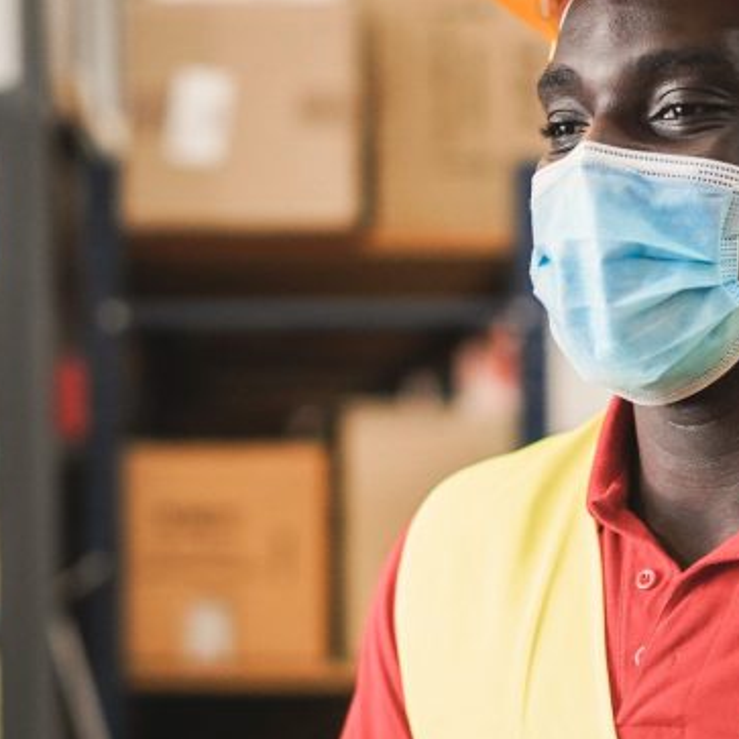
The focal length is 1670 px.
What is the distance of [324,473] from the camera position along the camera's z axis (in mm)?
3595

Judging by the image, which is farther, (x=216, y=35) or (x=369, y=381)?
(x=369, y=381)

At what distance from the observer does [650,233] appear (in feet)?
3.92

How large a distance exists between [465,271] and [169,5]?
0.98m

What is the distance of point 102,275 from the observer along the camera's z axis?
11.7 ft

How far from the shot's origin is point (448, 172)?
3672mm

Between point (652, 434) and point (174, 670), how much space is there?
2469 mm

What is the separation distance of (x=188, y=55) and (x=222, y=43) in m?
0.08

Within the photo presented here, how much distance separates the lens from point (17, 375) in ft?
9.44

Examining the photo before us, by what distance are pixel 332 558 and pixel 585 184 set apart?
8.29 ft

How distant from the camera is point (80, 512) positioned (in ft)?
11.9

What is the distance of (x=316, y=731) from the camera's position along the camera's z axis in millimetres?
4393

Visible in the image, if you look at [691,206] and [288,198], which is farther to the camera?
[288,198]

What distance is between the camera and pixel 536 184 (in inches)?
50.1

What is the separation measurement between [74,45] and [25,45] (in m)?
0.59

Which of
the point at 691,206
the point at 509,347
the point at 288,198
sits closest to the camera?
the point at 691,206

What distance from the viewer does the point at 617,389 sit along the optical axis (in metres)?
1.22

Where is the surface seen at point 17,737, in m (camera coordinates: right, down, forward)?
(-0.61, 0.64, 2.86)

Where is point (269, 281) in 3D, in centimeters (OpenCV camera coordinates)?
(-25, -22, 427)

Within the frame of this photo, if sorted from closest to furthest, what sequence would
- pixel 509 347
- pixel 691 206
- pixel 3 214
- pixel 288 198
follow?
1. pixel 691 206
2. pixel 3 214
3. pixel 288 198
4. pixel 509 347

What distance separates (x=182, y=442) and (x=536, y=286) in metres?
3.47

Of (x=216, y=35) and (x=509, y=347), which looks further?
(x=509, y=347)

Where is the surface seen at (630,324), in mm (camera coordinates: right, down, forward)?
(188, -32, 1205)
